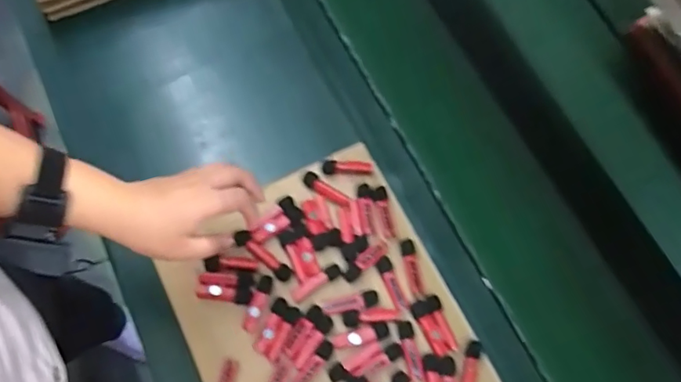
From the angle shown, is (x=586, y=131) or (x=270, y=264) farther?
(x=586, y=131)

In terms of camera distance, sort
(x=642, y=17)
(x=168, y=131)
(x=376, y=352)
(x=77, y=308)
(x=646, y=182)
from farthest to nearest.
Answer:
(x=646, y=182), (x=77, y=308), (x=642, y=17), (x=168, y=131), (x=376, y=352)

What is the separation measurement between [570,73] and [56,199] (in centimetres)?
106.3

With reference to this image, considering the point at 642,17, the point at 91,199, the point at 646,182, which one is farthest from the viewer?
the point at 646,182

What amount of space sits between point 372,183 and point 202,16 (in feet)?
1.26

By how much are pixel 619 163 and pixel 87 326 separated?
1.17m

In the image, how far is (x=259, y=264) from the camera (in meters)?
0.61

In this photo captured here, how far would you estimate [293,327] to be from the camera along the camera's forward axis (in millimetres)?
582

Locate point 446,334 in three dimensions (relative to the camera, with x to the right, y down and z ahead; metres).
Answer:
(0.120, 0.164, 0.593)

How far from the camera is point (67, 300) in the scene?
981mm

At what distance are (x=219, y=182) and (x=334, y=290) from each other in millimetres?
213

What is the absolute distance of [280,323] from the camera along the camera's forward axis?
22.99 inches

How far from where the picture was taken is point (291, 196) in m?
0.65

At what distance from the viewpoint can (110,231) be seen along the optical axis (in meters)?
0.43

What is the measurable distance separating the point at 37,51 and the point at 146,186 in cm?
38.0

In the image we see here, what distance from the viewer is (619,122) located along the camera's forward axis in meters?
1.12

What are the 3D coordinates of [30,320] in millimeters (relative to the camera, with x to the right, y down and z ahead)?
(-265, 111, 436)

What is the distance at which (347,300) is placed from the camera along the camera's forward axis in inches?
23.52

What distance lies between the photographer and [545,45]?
1105 mm

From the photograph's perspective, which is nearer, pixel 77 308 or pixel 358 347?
pixel 358 347

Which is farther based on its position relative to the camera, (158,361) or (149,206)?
(158,361)

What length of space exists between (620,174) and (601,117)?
13.0 centimetres

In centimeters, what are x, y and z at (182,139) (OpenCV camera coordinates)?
(-21.2, -6.9, 69.1)
